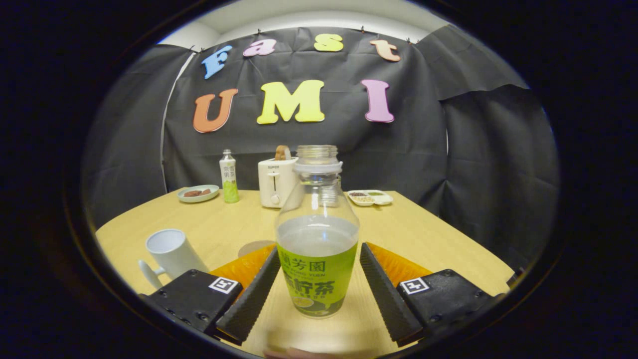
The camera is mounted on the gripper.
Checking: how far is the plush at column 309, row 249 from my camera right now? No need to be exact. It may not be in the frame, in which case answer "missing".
missing
Estimate, in the real 3D scene, the distance from the green-and-white label at column 229, row 176 to pixel column 348, row 258. No need to be exact. It may not be in the frame, in which case answer "missing".
56 cm
In this photo, does pixel column 285, row 142 lie less than 200 cm from the point the shot was taken from?
yes
Point to a green label. It may not be in the frame, in which case answer "missing".
column 319, row 278
I'd like to know the distance between the light wooden table at column 429, row 235 and pixel column 375, row 275. No need to be exact. It may not be in the frame, in which case answer "missing".
31 cm
